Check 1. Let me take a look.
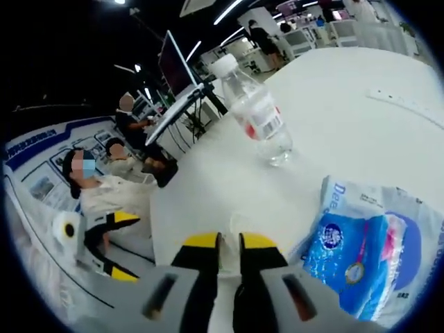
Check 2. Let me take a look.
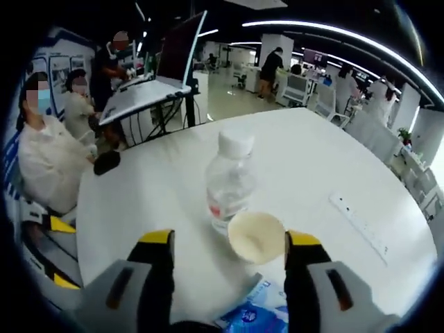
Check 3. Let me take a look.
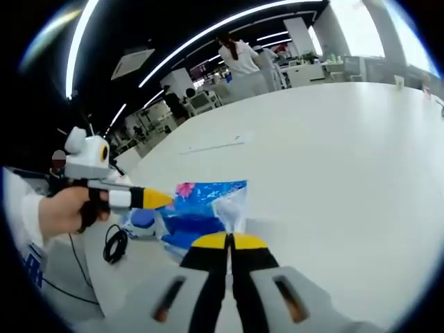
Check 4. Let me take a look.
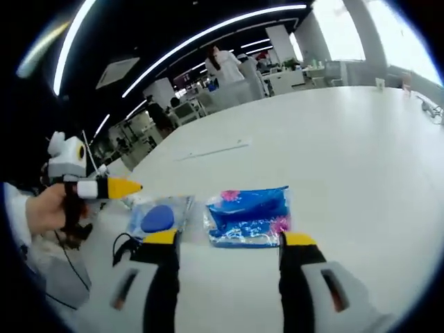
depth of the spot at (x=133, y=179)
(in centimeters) That's 63.9cm.
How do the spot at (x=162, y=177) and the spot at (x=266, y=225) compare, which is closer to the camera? The spot at (x=266, y=225).
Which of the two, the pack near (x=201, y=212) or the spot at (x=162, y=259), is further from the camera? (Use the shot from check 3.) That would be the spot at (x=162, y=259).
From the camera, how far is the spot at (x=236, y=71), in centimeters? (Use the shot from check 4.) I'd say 164.4cm.
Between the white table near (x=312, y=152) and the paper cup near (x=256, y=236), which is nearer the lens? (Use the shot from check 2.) It looks like the paper cup is nearer.
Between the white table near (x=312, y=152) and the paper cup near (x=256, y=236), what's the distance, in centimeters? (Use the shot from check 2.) That's roughly 39.2cm.
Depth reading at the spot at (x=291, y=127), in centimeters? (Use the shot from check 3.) I'd say 35.1cm.
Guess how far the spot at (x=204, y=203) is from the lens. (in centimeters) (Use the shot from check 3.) The depth is 17.1cm.
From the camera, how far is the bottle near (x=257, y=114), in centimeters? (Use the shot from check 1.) About 16.1cm from the camera.
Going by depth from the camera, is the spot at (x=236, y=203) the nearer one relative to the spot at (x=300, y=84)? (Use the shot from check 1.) Yes
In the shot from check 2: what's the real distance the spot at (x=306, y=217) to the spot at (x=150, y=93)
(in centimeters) About 51.9cm, straight-line.
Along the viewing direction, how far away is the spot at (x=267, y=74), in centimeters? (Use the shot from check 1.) Roughly 324.6cm from the viewpoint.
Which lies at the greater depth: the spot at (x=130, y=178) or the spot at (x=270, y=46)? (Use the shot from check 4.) The spot at (x=270, y=46) is further.
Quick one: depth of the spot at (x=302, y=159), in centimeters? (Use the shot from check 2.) 39.4cm from the camera.
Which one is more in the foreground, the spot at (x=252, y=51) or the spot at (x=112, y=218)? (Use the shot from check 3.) That's the spot at (x=112, y=218).
